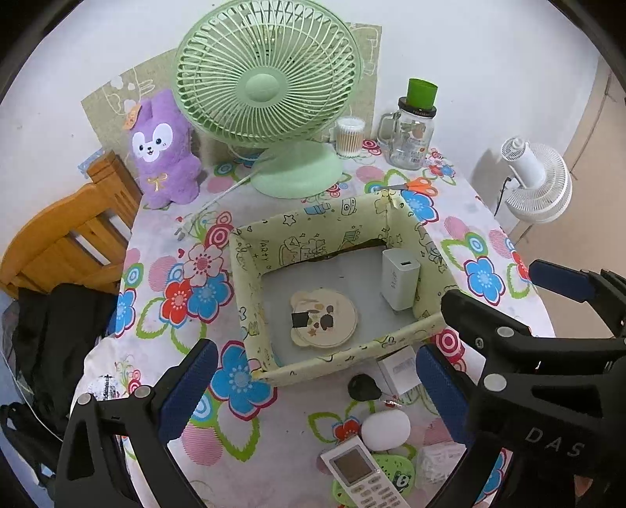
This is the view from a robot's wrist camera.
(1) Is the gap between the camera and the spot at pixel (369, 352) smaller than 120 millimeters?
Solution: Nope.
(2) i need the depth for the spot at pixel (151, 119)
Solution: 282 millimeters.
(3) Depth order question: does the spot at pixel (163, 313) come after the spot at pixel (337, 437) going away from the camera?
Solution: Yep.
(4) The spot at pixel (322, 285) — depth?
Solution: 305 millimeters.
(5) Depth estimate for the spot at pixel (297, 197), please.
Solution: 393 millimeters.
(6) Can you tell how far the spot at pixel (373, 188) is from the camera?
Solution: 405 millimeters.
(7) How far from the spot at pixel (297, 197) is the spot at pixel (163, 313)?
Solution: 284 millimeters.
